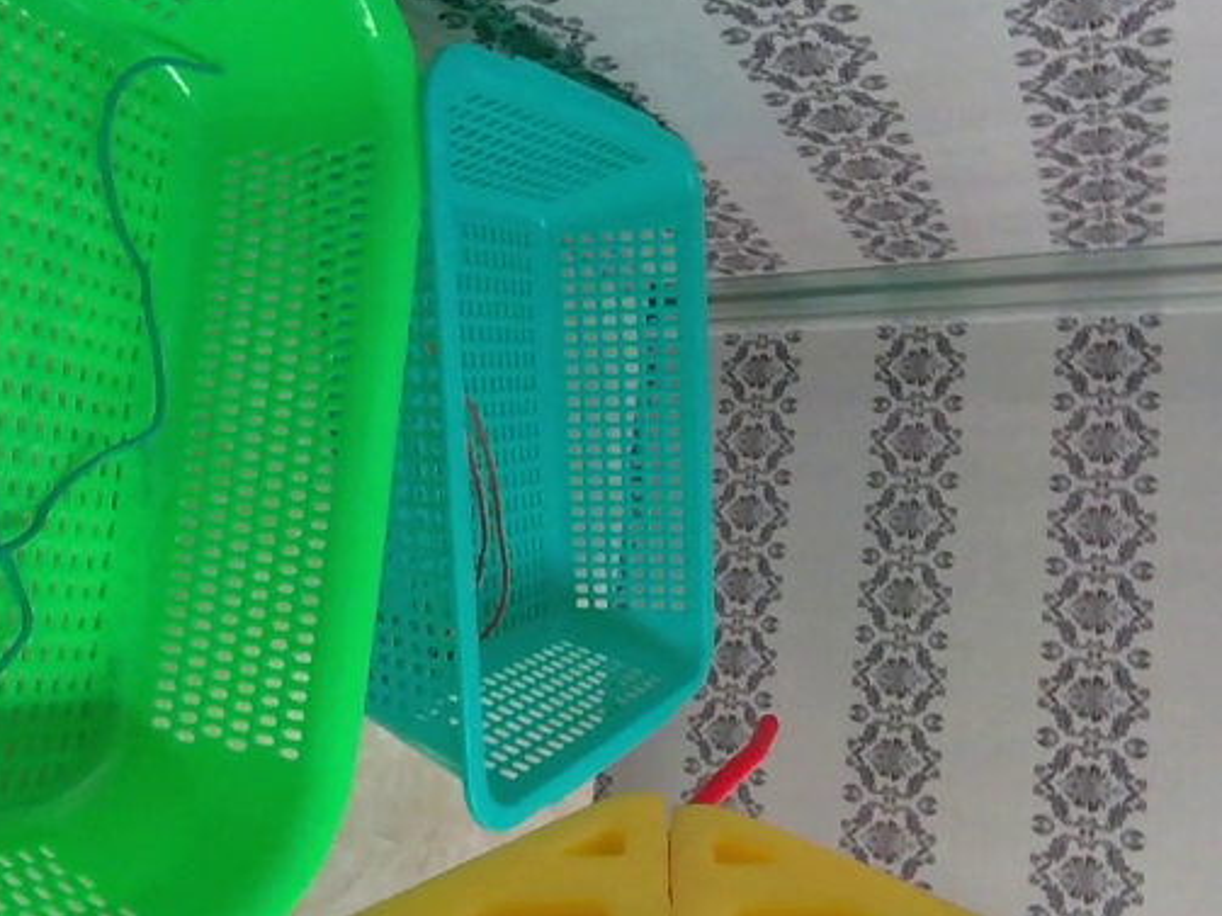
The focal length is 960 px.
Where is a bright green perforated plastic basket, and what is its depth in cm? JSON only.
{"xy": [132, 812], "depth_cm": 35.5}
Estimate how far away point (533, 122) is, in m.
0.478
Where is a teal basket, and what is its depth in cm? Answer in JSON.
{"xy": [559, 314], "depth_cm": 63.7}
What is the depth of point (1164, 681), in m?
0.634
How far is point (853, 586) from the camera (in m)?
0.741
